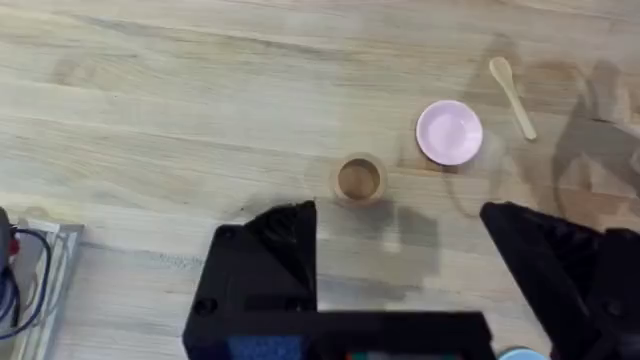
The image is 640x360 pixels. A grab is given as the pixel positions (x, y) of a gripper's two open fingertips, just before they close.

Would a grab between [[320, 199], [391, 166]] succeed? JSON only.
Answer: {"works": true}

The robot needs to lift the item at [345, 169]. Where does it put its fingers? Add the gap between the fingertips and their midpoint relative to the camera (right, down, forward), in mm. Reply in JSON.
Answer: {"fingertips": [[331, 157], [380, 207]], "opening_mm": 78, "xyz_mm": [44, -1, 410]}

